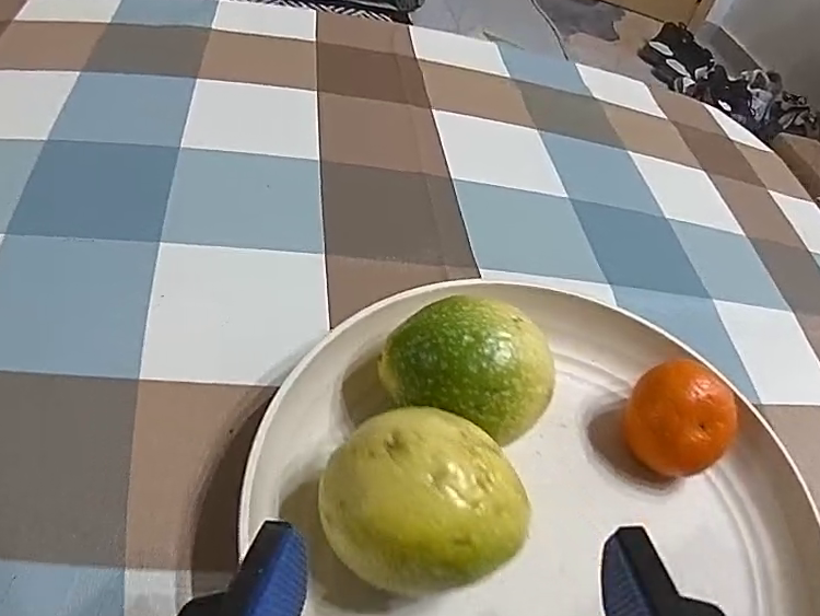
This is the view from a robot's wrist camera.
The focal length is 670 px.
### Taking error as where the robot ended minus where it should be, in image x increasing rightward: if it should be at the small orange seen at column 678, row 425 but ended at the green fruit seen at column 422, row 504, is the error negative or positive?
Negative.

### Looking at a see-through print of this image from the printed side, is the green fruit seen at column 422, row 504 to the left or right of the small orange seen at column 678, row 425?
Left.

